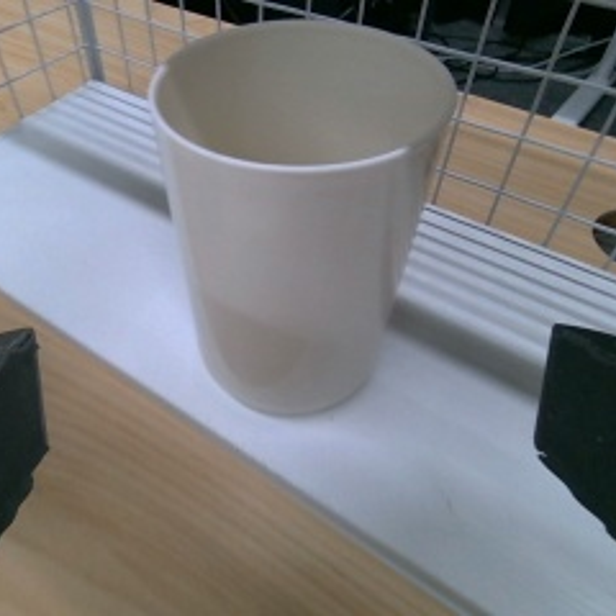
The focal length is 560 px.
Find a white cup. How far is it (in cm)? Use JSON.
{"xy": [304, 106], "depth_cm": 16.6}
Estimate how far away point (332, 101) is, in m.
0.162
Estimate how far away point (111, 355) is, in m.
0.207
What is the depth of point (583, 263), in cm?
23.1
